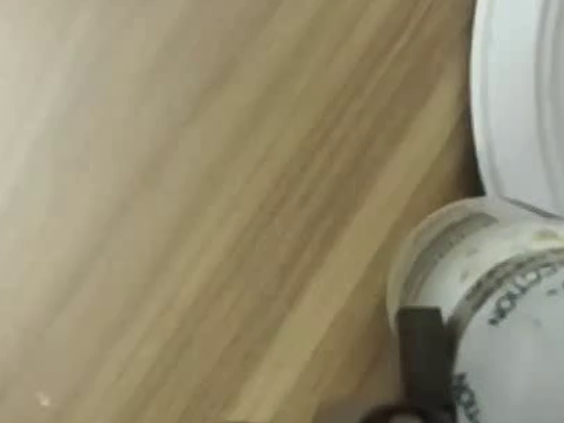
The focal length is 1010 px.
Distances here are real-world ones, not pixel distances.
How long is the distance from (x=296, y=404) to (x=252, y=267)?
4.1 cm

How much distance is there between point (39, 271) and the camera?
0.890 ft

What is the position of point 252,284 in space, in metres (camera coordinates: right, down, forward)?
(-0.008, 0.019, 0.273)

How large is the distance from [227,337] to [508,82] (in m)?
0.101

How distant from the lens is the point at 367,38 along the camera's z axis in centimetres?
26.2

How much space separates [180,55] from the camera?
0.262 m

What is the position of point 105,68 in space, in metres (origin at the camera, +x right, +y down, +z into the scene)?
(-0.044, -0.036, 0.263)

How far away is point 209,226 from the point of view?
0.270 metres

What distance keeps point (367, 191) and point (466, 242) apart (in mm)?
90

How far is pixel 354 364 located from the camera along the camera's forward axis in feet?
0.909

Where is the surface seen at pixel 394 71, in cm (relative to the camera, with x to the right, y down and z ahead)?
(3.0, -3.7, 26.4)

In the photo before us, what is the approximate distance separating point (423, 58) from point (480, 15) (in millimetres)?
25

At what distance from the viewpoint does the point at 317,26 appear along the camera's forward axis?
261 millimetres

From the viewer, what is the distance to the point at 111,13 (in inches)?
10.25

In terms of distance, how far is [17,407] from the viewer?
27.7cm

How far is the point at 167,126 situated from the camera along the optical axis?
265 mm

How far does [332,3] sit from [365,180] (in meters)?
0.047

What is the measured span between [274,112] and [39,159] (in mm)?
61
